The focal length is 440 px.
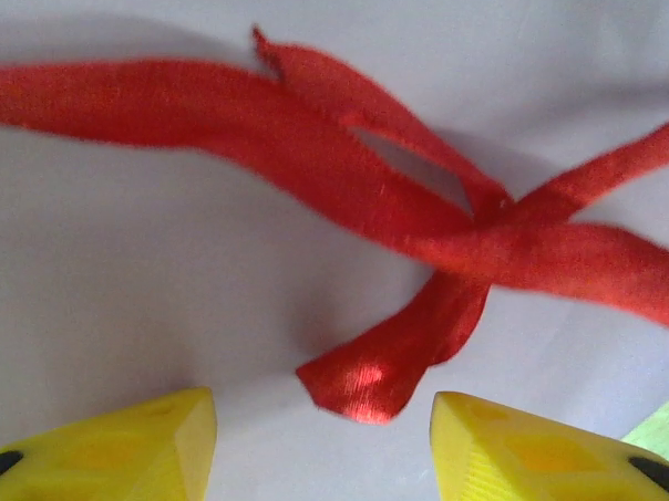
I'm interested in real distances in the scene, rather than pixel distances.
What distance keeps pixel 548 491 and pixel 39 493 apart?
6.9cm

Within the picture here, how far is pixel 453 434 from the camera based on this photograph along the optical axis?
0.266ft

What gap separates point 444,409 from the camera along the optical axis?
0.086 meters

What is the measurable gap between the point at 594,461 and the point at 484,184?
0.190 ft

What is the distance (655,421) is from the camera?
262mm

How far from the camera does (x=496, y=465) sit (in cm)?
6.3

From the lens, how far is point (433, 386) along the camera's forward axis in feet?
0.428

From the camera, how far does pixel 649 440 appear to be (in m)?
0.274

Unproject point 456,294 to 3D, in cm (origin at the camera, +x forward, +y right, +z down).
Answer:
(10.6, 2.9, 1.1)

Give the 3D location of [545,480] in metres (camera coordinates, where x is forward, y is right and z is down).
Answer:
(0.060, 0.029, 0.032)

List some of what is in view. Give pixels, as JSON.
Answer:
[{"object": "ribbon", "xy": [306, 138]}, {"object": "lilac paper", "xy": [106, 304]}]

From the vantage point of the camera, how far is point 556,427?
75 millimetres

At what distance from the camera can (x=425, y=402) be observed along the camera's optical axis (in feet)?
0.433
